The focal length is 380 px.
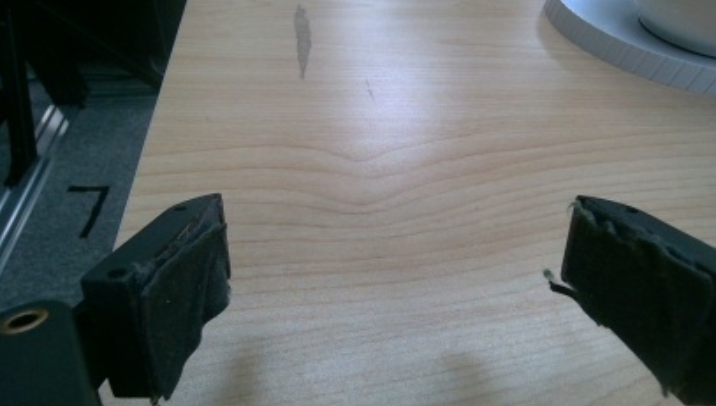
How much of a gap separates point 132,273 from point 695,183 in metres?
0.23

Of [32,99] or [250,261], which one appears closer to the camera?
[250,261]

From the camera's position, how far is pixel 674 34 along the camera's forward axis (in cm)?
23.7

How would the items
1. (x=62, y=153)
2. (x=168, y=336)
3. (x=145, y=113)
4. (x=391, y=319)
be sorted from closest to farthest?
(x=168, y=336) < (x=391, y=319) < (x=62, y=153) < (x=145, y=113)

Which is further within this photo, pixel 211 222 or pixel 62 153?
pixel 62 153

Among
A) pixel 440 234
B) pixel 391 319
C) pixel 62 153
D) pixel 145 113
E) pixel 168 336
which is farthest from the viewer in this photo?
pixel 145 113

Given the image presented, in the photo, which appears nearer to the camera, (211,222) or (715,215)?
(211,222)

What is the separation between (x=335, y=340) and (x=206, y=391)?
1.50 inches

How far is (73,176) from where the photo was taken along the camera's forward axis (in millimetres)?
1017

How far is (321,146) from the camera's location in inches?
6.82

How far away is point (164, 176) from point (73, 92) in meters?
1.28

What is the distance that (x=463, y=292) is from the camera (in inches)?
5.16

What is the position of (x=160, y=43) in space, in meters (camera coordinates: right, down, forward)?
(-0.618, -0.502, 1.193)

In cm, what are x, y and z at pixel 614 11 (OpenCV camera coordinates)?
(18.1, -13.5, 26.8)

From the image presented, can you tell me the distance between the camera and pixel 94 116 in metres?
1.17

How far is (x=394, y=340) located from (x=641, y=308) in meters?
0.07

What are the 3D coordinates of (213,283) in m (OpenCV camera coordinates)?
(-0.032, 0.018, 0.084)

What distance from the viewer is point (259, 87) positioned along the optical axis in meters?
0.20

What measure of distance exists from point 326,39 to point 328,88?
53 millimetres

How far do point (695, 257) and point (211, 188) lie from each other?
14.6 centimetres

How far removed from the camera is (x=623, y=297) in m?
0.08

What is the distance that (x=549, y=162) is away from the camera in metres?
0.18

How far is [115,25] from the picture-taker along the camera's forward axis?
1.14 meters
